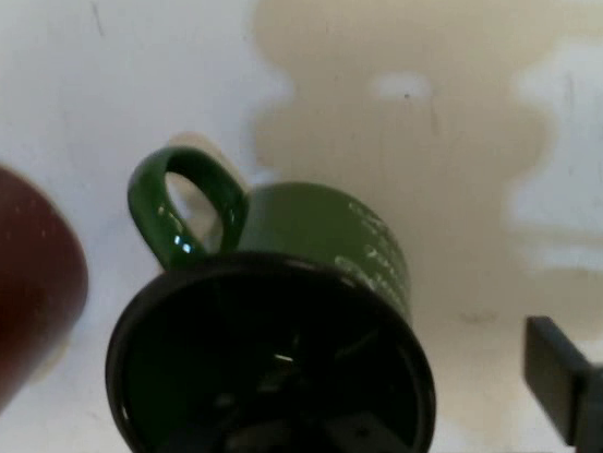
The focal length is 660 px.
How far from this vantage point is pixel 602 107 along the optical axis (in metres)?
0.213

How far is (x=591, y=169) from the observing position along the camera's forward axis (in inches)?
8.66

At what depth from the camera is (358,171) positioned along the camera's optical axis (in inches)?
9.07

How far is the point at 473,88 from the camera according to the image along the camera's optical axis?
216 mm

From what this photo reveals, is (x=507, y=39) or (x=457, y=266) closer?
(x=507, y=39)

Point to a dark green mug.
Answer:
(318,237)

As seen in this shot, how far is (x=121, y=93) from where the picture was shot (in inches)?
9.10

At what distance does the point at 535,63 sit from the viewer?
0.210m

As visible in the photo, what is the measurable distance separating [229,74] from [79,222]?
0.083m

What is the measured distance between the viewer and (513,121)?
218 millimetres

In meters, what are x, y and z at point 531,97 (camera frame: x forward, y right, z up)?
(0.214, 0.074, 0.042)

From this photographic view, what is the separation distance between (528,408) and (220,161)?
15.2 centimetres

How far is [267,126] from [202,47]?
0.033 metres

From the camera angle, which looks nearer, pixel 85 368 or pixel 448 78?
pixel 448 78

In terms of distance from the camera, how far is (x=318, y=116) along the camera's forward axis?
0.738 feet

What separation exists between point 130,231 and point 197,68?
69mm

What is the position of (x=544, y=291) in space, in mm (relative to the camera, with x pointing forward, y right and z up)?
(238, 88, -24)
